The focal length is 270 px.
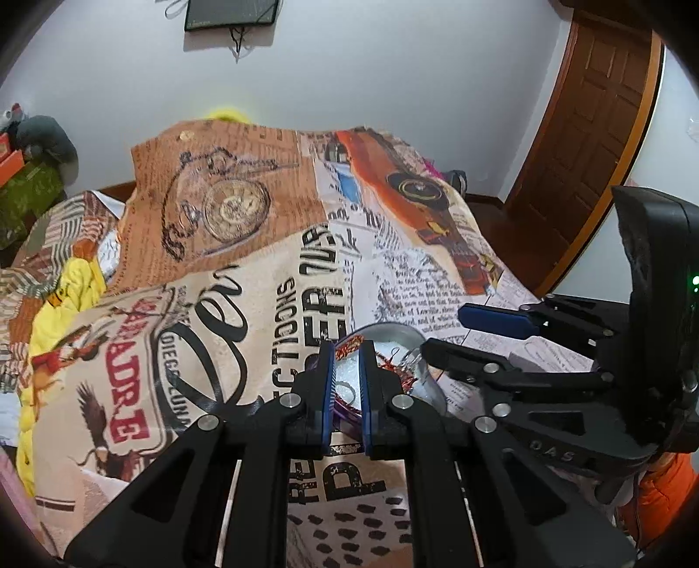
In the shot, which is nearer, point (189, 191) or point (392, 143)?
point (189, 191)

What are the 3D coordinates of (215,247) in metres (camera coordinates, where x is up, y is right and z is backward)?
(0.056, -0.227, -0.409)

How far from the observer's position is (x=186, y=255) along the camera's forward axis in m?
0.39

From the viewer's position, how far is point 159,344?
18.6cm

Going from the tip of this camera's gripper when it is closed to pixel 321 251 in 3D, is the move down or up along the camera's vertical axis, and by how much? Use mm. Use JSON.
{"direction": "up", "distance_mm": 70}

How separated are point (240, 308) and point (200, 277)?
141mm

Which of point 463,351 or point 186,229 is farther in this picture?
point 186,229

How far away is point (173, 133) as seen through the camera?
414 mm

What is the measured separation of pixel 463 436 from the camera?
64 millimetres

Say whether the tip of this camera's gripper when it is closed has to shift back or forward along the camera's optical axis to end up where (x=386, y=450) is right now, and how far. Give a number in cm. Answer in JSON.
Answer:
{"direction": "back", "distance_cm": 6.4}

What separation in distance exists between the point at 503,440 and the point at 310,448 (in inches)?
2.18

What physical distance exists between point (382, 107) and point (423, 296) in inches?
52.53

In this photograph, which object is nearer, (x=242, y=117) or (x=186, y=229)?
(x=186, y=229)

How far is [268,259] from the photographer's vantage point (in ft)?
1.00

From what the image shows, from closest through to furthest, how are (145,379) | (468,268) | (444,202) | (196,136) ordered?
(145,379)
(468,268)
(196,136)
(444,202)

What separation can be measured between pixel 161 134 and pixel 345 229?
491 millimetres

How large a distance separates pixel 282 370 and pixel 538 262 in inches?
80.73

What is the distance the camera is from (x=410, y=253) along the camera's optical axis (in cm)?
33.6

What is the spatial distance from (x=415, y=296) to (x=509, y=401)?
7.90 inches

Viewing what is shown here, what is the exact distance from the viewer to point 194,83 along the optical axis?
816mm

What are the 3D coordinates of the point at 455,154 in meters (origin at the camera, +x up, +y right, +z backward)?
(0.859, 0.709, -1.577)

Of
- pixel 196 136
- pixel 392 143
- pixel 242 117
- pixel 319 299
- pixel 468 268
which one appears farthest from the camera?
pixel 242 117

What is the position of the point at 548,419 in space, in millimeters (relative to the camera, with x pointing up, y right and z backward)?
(-53, 76, -72)

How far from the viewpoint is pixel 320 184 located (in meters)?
0.47

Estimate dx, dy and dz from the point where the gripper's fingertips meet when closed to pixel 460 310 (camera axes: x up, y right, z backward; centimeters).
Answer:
(1.4, 7.7, -4.5)

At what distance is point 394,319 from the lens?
0.27m

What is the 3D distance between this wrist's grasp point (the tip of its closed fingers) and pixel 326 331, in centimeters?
11.0
